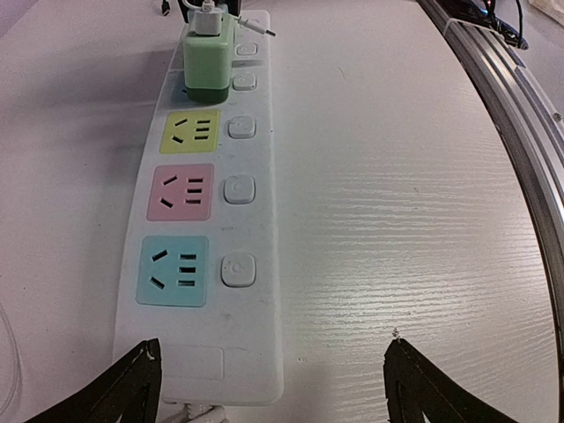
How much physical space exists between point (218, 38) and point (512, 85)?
31.0 centimetres

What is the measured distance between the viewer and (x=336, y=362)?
0.461ft

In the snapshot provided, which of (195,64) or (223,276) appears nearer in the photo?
(223,276)

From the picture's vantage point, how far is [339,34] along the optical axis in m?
0.271

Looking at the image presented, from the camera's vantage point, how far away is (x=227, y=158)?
0.521 feet

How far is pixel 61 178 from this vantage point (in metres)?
0.189

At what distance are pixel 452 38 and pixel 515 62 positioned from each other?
0.091m

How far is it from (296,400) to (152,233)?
4.39 inches

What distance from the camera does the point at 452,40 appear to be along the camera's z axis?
28.8cm

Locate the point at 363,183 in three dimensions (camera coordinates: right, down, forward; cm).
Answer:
(5.9, -1.5, 18.9)

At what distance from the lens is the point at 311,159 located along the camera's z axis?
0.197m

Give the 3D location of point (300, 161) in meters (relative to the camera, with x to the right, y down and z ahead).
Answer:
(0.018, -0.030, 0.196)

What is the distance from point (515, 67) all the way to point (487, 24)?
100 millimetres

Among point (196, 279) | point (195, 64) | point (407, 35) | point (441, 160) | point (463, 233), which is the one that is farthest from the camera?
point (407, 35)

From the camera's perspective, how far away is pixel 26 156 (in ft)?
0.655

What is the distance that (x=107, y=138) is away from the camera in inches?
8.09

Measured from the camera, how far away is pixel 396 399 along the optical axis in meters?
0.081

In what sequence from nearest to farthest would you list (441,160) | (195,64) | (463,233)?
(195,64) → (463,233) → (441,160)

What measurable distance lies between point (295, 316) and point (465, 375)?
11.2 centimetres

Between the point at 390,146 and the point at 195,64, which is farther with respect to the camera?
the point at 390,146

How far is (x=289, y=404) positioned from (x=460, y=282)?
125mm

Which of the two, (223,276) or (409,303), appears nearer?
(223,276)

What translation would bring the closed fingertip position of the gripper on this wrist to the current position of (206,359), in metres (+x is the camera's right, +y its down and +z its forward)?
(-0.028, 0.012, 0.021)

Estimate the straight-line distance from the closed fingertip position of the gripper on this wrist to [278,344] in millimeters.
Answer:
26

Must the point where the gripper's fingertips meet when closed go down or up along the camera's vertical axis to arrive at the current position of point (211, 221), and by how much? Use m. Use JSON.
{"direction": "up", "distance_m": 0.046}

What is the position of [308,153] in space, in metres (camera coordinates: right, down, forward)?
(0.024, -0.035, 0.199)

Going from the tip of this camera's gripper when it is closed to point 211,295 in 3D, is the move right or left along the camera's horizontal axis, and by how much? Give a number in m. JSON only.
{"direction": "left", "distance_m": 0.027}
